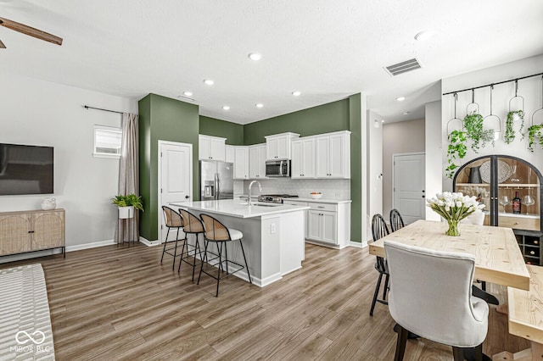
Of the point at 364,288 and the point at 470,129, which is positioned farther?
the point at 470,129

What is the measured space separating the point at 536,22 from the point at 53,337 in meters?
5.72

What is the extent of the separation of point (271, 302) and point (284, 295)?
22 cm

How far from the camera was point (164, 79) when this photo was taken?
440 cm

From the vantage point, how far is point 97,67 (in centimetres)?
392

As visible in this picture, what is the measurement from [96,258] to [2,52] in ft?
10.8

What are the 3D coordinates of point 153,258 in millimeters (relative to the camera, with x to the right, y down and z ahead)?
(-1982, 1323, 4281)

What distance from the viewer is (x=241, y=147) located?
7.36 metres

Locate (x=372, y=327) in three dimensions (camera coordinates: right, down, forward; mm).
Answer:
(917, 1342, 2314)

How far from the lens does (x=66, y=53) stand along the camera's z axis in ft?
11.5

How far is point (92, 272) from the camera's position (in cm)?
365

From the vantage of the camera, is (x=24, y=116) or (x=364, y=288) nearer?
(x=364, y=288)

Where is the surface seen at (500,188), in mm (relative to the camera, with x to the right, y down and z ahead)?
(3333, 118, 3701)

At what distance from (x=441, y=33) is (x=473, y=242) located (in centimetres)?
240

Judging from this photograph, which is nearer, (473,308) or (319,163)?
(473,308)

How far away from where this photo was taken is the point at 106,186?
5.16 m

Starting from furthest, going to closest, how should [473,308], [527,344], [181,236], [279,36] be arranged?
1. [181,236]
2. [279,36]
3. [527,344]
4. [473,308]

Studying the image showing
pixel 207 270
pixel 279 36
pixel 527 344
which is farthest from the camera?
pixel 207 270

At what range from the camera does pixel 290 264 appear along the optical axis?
144 inches

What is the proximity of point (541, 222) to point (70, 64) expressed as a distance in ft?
23.2

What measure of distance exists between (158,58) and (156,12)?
1069 mm

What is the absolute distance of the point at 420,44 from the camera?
10.6 feet

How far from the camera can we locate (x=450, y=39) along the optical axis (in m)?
3.09
